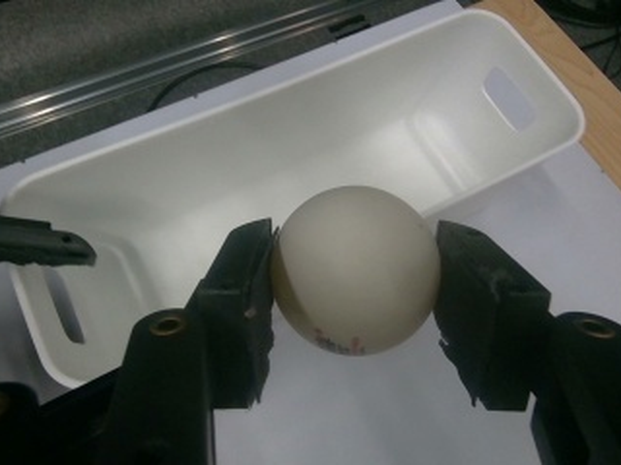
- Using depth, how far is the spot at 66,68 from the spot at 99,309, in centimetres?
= 115.5
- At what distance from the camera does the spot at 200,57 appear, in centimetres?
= 115.5
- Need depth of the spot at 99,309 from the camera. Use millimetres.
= 222
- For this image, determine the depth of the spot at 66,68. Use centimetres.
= 112.3
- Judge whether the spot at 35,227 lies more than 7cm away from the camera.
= Yes
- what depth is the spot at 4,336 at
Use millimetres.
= 251
